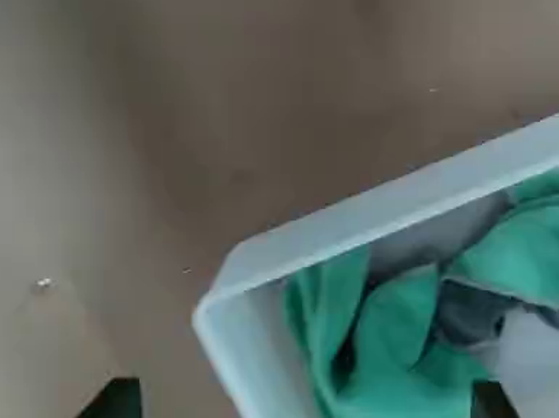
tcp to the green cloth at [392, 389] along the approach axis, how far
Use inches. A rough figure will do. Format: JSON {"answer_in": 8}
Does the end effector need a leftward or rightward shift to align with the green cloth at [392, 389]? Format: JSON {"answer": "right"}
